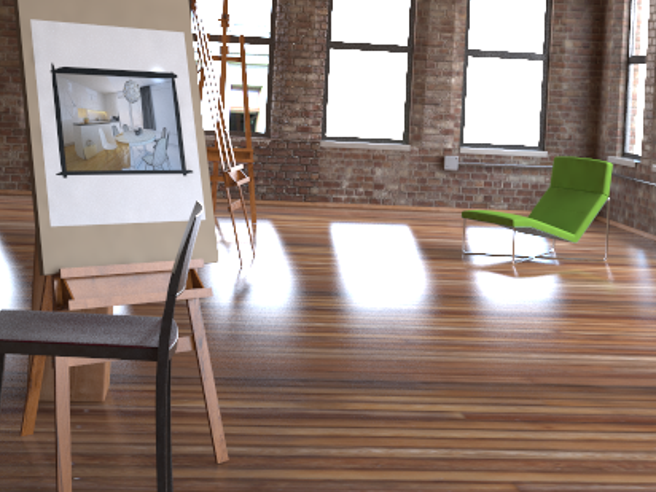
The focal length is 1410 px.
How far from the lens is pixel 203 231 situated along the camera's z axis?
485cm

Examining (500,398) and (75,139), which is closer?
(75,139)

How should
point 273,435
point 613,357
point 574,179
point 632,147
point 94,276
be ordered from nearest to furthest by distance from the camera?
point 94,276, point 273,435, point 613,357, point 574,179, point 632,147

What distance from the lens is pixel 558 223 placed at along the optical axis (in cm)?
1105

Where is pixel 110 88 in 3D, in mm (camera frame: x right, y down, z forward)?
(-712, -519, 4659)

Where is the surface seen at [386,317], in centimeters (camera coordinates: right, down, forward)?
(32, 39, 790)

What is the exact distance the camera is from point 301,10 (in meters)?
14.6

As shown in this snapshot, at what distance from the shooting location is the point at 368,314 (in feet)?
26.2

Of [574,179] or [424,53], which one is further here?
[424,53]

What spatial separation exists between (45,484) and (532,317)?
4.18 metres

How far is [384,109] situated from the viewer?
15.0m

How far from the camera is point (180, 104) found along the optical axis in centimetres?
486

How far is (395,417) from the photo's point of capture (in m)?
5.54

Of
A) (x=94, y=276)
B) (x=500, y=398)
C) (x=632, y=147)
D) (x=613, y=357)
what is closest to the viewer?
(x=94, y=276)

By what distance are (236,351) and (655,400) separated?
1.96m

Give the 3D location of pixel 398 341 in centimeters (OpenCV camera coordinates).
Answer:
(36, 48, 718)

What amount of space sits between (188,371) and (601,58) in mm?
9714

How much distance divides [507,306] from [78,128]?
4432 millimetres

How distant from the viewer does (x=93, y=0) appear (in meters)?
4.66

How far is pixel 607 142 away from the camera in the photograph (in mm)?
14647

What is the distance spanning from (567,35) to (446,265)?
5.38 metres

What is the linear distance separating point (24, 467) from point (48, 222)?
0.82 meters

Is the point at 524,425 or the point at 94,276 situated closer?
the point at 94,276
